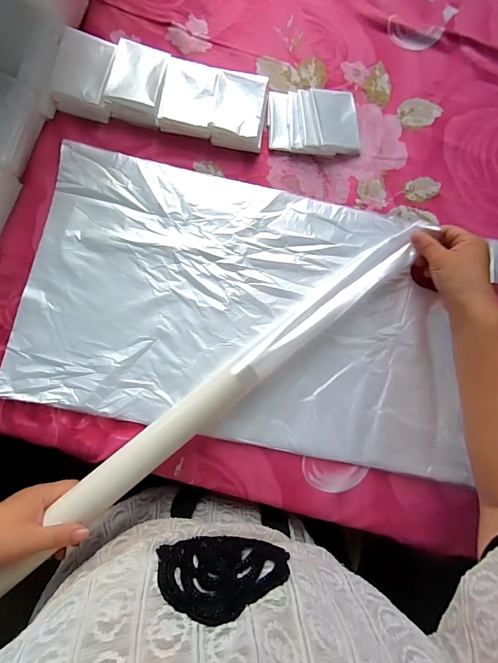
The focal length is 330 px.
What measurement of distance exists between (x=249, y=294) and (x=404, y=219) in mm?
229

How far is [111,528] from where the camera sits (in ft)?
1.318

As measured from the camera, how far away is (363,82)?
0.463 metres

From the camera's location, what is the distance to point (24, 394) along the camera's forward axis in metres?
0.369

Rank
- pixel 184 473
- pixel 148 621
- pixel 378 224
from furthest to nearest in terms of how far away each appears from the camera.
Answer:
1. pixel 378 224
2. pixel 184 473
3. pixel 148 621

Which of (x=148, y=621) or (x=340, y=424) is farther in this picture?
(x=340, y=424)

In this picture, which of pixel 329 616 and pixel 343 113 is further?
pixel 343 113

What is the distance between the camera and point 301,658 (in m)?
0.203

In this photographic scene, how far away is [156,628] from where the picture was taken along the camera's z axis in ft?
0.697

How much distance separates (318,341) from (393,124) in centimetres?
31.9

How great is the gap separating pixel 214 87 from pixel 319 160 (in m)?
0.160

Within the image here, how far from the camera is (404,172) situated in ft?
1.474

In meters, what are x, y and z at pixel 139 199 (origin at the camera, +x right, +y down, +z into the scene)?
(-0.135, -0.162, 0.407)

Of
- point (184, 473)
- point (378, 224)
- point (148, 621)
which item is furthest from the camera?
point (378, 224)

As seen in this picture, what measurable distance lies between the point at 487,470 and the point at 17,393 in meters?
0.490

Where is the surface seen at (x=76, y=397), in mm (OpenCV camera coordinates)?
(-193, 73, 372)

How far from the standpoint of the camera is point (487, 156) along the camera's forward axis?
0.463 metres

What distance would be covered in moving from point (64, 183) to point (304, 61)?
0.360 meters

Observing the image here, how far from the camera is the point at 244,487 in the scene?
0.389m

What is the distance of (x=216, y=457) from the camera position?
387 mm

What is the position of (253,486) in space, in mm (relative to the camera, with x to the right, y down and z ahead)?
(5, 179, 390)

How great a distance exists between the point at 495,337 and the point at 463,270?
2.96 inches

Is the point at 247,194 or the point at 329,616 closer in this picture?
the point at 329,616
